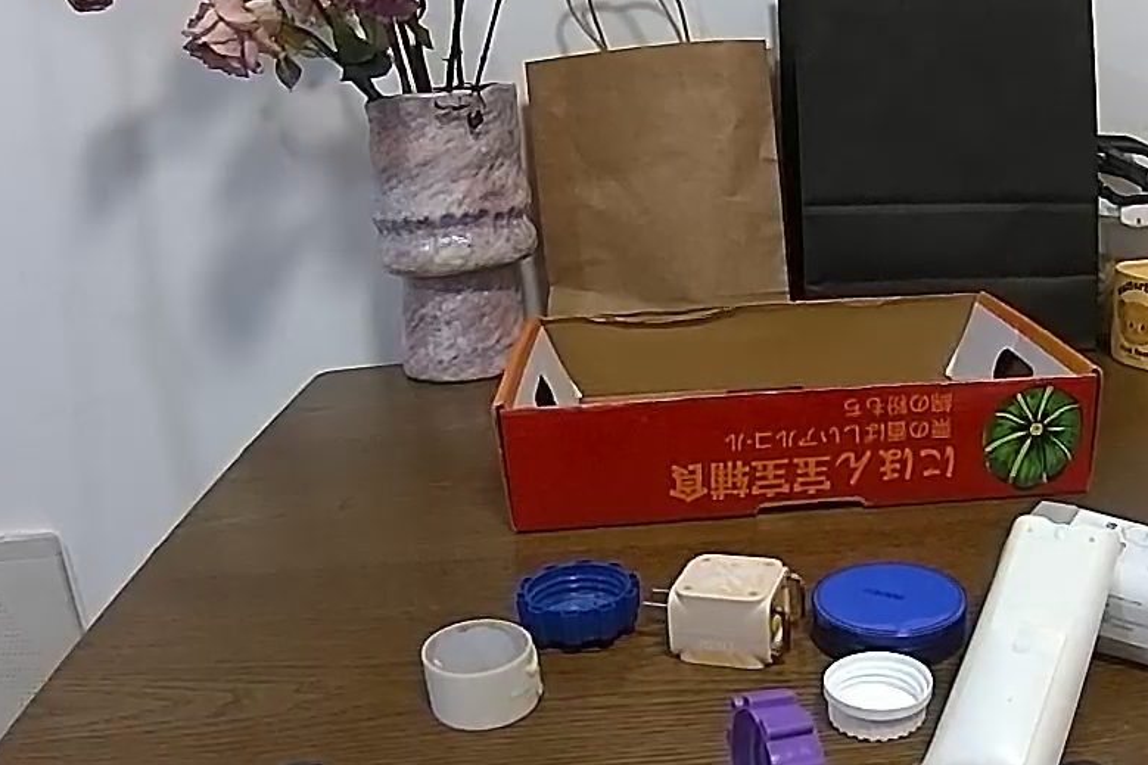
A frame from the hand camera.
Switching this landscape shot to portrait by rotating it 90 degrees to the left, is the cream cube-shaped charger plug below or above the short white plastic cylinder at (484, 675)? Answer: above
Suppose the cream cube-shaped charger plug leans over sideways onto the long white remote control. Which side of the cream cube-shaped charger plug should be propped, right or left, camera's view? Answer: right
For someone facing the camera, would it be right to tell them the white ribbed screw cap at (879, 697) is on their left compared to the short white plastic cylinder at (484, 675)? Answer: yes
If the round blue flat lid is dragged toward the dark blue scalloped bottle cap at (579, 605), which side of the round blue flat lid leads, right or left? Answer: left
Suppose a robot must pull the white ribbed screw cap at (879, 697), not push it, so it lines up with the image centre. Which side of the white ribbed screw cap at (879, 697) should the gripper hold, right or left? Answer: left
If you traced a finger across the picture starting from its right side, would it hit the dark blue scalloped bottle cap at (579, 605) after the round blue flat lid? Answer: yes
